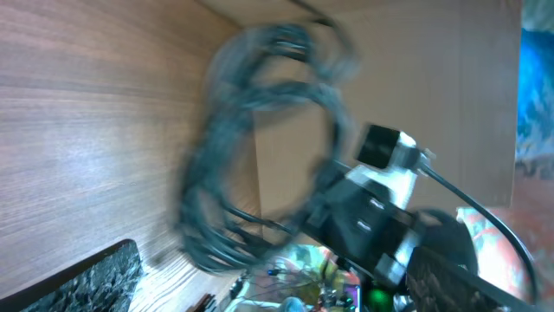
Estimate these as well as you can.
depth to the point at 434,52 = 802 millimetres.
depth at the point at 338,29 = 864 millimetres.
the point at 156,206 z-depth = 544 millimetres.
